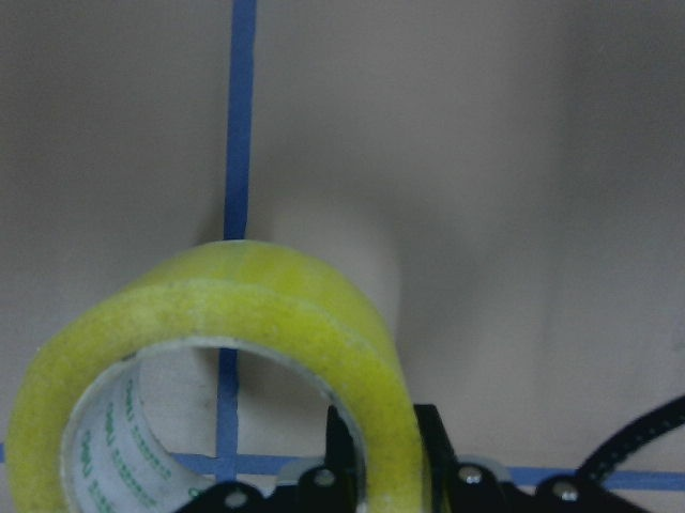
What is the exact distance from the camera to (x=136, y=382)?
0.624 ft

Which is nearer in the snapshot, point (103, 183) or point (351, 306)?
point (351, 306)

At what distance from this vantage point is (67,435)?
12.7 centimetres

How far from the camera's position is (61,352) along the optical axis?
0.122 meters

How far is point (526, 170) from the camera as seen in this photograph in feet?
0.667

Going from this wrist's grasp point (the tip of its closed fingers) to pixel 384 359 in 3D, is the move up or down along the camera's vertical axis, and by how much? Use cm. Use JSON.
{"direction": "up", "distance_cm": 3.2}

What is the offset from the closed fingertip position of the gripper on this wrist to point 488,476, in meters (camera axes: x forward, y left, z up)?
(-0.047, -0.021, 0.009)

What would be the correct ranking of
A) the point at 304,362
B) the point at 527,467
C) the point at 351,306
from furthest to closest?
the point at 527,467 → the point at 351,306 → the point at 304,362

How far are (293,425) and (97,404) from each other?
0.312ft

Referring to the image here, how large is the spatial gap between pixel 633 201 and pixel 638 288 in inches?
1.48

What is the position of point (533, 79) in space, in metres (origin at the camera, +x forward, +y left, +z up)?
(0.198, -0.074, 0.070)

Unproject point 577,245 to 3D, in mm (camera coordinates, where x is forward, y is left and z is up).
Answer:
(209, -96, 3)

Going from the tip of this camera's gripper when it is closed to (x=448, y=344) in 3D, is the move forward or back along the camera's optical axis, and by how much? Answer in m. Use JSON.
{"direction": "forward", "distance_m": 0.054}

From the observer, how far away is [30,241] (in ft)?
0.659

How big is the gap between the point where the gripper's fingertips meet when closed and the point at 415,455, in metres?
0.032

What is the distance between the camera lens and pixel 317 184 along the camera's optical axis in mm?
201

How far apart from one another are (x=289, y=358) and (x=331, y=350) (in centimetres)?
1.0

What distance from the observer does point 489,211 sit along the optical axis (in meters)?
0.205

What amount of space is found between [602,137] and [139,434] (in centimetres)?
21.5

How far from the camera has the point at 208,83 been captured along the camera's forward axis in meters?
0.194

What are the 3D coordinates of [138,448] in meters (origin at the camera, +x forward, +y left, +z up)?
(0.177, 0.075, -0.070)

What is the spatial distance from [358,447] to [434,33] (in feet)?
0.508

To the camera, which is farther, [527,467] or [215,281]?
[527,467]

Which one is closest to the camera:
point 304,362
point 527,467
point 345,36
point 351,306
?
point 304,362

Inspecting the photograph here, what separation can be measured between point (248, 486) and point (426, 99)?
0.153 m

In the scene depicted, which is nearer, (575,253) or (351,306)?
(351,306)

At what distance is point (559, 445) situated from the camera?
22.3cm
